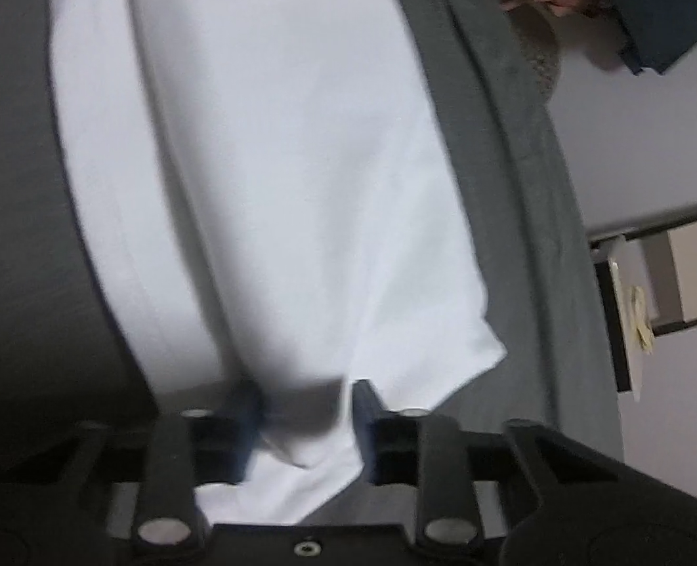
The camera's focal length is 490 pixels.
Distance of the point at (642, 284) from the lens? Use m. Just the number. Answer: 1.58
The point at (696, 170) — depth? Use m. Just the number. Answer: 1.39
Depth of the point at (485, 459) from the viewer? Use m. Just the number. Answer: 0.09
Please tell me whether the point at (381, 460) or the point at (611, 109) is farther from the camera. Answer: point at (611, 109)
